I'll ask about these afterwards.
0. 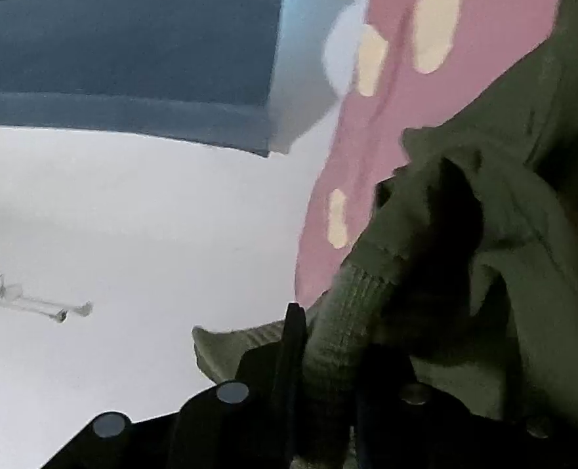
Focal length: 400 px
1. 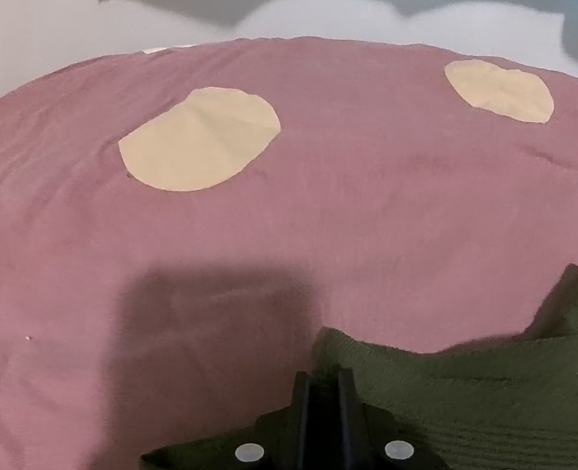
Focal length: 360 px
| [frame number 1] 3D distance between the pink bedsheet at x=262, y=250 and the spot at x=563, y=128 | 26.9 centimetres |
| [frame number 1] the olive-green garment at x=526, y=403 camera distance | 9.6 centimetres |
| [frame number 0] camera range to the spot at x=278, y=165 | 109.1 centimetres |
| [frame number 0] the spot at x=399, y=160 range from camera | 37.9 centimetres |
